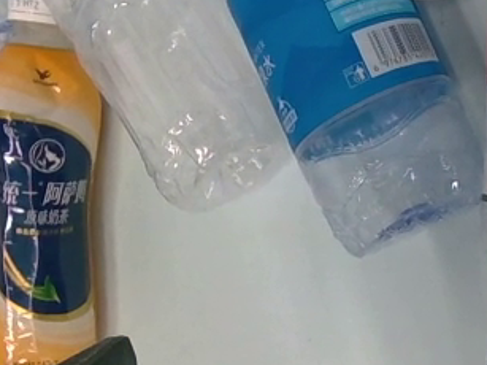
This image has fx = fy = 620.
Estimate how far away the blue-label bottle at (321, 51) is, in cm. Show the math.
Physical size ≈ 5.8 cm
Opposite edges: (261, 78), (416, 10)
Size in pixels = √((416 − 261)² + (78 − 10)²) = 169 px
Distance = focal length × physical size / size in pixels = 620 × 5.8 / 169 = 21.3 cm
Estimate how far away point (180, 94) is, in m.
0.275
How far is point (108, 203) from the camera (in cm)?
36.6
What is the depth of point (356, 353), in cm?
29.2
